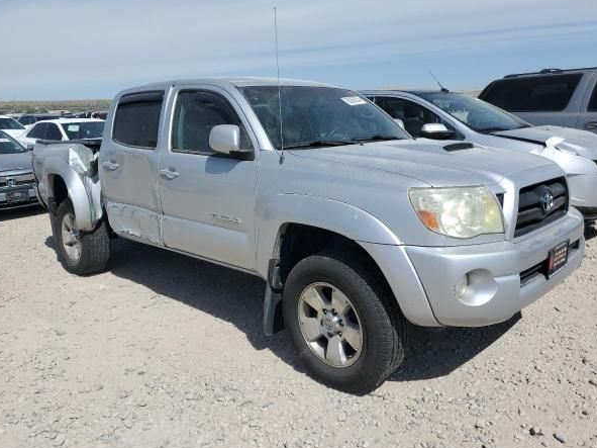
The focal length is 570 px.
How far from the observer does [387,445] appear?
116 inches

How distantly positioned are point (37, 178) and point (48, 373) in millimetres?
3466

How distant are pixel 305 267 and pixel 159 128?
1.96 metres

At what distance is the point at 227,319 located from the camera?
15.2 feet

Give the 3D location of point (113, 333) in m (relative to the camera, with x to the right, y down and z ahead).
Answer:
(-1.46, 0.86, 4.45)

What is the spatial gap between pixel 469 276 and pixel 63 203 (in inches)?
178

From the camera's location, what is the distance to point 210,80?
438cm

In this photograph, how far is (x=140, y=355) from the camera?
4061 millimetres

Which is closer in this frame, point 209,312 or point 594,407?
point 594,407

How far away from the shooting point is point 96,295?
531 centimetres

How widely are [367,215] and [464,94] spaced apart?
5.41 m

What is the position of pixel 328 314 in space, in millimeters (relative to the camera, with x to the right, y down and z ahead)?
(185, 548, 3455)

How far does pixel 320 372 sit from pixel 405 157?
4.75 feet

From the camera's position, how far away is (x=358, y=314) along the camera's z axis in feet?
10.6

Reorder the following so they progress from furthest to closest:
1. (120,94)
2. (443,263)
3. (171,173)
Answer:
(120,94) > (171,173) > (443,263)

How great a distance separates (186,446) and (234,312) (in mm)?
1780

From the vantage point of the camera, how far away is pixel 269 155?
376cm

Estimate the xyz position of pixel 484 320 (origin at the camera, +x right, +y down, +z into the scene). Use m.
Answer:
(1.00, 0.52, 3.06)

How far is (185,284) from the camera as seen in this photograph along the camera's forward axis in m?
5.47

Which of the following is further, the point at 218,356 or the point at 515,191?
the point at 218,356

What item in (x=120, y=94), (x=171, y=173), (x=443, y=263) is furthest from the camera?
(x=120, y=94)

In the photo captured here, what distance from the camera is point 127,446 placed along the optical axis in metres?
3.03

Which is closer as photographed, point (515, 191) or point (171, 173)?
point (515, 191)
